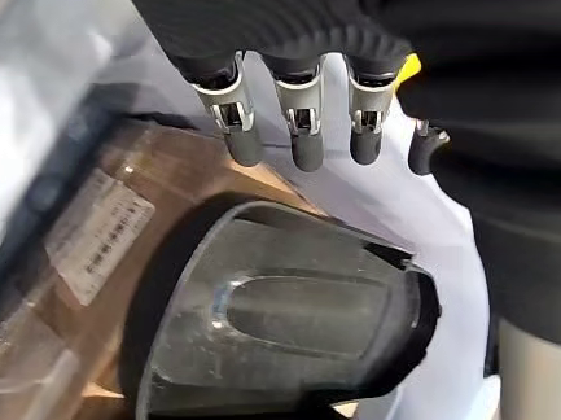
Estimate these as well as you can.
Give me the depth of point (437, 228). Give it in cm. 32.6
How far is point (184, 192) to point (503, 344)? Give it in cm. 22.2
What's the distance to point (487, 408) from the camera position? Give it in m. 0.363
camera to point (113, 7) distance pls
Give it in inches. 5.3
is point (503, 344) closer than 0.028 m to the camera Nope
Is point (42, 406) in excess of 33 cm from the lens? Nope
